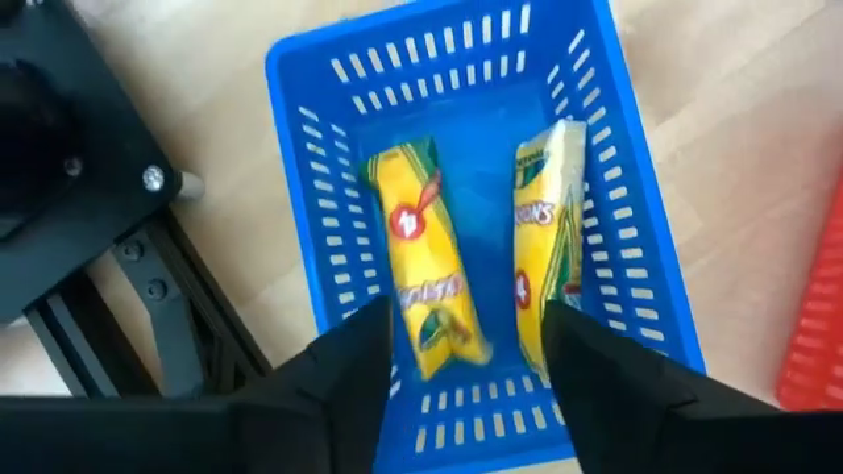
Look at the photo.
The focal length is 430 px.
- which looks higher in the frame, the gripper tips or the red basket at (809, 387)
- In the frame, the gripper tips appear higher than the red basket at (809, 387).
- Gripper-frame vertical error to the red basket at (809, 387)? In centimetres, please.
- Move 4.9cm down.
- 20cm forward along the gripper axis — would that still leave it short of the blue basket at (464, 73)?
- No.
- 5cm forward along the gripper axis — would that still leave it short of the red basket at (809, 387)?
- No.
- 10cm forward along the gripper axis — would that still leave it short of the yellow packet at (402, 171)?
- No.
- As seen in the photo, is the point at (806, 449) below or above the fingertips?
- In the photo, the point at (806, 449) is below the fingertips.
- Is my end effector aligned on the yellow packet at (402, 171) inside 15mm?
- No.
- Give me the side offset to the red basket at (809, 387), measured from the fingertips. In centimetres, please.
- Around 13.2cm right.
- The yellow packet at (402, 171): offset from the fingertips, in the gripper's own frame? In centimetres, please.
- Go 1.9cm left, 2.5cm up and 6.3cm forward.
